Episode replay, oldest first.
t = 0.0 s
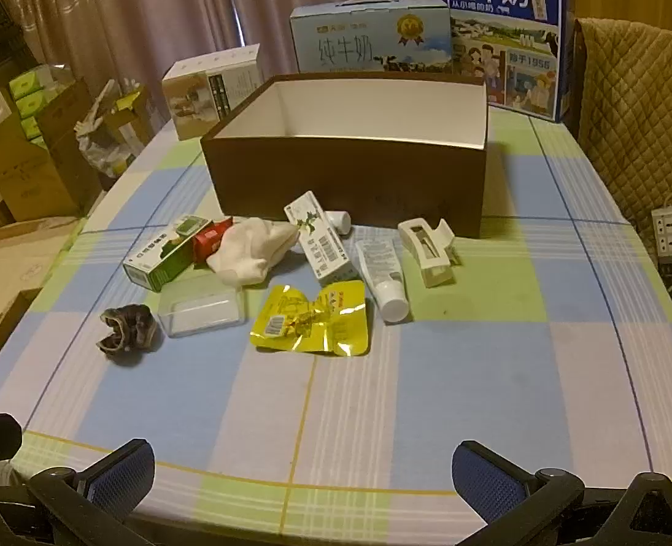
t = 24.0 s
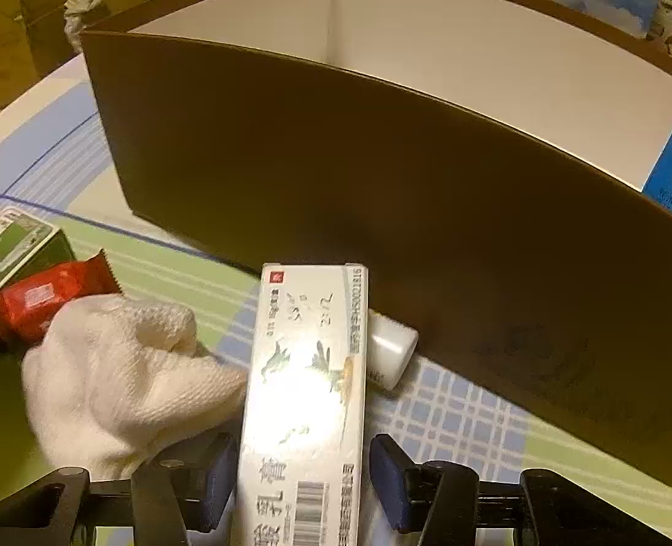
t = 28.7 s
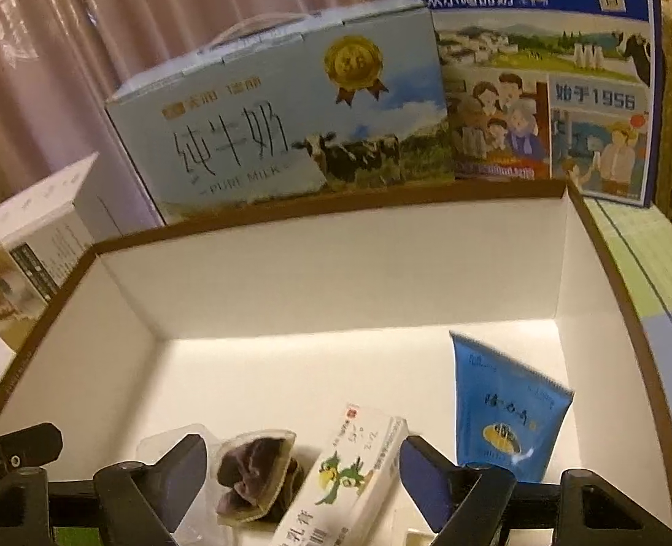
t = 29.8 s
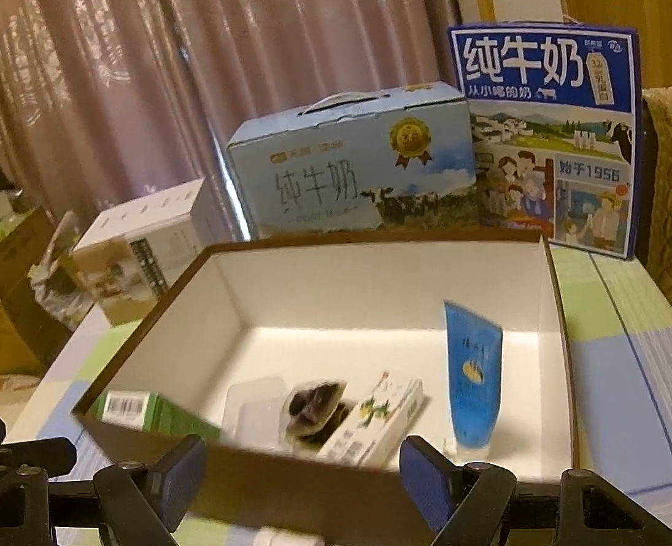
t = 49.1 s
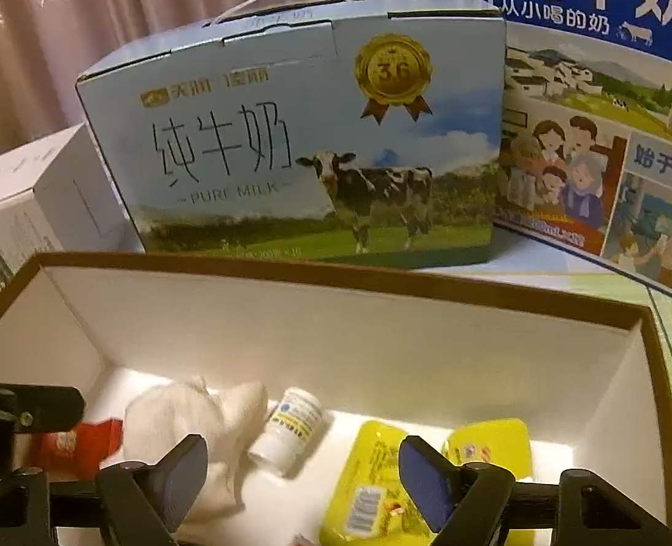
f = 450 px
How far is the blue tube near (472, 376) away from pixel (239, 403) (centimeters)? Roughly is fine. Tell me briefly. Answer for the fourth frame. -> 24 cm or so.
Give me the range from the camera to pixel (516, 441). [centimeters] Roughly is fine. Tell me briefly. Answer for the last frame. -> Estimated at 21 cm.
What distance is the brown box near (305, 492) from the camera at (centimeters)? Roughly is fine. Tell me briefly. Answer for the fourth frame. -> About 24 cm.
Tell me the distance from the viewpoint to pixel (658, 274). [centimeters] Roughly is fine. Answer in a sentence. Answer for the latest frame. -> The camera is 31 cm from pixel (658, 274).
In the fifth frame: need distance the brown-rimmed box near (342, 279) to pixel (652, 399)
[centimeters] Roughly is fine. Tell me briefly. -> Around 14 cm, point to point.
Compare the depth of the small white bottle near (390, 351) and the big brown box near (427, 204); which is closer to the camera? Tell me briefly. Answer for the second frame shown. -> The big brown box, by the look of it.
